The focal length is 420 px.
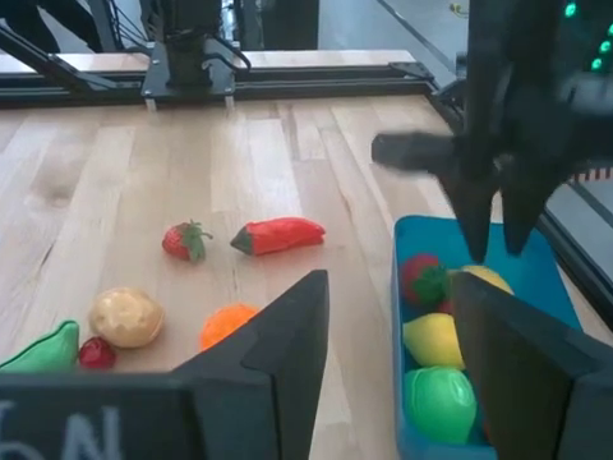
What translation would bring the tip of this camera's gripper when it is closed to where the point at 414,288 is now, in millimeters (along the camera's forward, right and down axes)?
(227, 69, 30)

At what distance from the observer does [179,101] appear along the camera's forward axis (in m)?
0.60

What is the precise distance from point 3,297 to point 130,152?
221 millimetres

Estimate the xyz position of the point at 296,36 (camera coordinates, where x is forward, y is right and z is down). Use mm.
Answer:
(2441, -52, -1148)

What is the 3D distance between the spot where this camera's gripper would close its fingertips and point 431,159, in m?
0.15

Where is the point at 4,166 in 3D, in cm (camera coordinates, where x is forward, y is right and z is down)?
(49.6, -34.1, -7.2)

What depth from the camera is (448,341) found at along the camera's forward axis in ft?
0.94

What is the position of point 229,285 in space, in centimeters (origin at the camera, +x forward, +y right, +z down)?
(37.5, -6.8, 4.9)

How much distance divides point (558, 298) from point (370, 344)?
148 mm

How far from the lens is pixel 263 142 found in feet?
1.79

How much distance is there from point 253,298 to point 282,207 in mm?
124

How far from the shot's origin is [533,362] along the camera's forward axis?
63 mm

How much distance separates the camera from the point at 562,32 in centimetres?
22.9

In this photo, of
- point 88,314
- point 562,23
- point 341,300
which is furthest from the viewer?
point 341,300

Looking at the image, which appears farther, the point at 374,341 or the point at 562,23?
the point at 374,341

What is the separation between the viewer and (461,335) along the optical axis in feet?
0.31

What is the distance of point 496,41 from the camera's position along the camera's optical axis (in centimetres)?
23.9

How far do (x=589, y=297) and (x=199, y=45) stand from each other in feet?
1.82

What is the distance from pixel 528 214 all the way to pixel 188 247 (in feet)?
0.94

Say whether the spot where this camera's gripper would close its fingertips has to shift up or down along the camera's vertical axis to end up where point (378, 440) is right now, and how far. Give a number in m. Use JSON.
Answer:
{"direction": "down", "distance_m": 0.126}

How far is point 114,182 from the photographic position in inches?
18.86

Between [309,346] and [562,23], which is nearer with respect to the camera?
[309,346]

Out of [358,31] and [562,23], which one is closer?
[562,23]

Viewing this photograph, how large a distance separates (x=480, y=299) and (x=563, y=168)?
0.771 ft

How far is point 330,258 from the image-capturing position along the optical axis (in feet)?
1.31

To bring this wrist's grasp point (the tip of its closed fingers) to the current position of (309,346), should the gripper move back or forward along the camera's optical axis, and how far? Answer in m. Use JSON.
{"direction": "back", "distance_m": 0.024}

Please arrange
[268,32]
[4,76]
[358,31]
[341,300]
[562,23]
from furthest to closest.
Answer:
[358,31] > [268,32] > [4,76] > [341,300] > [562,23]
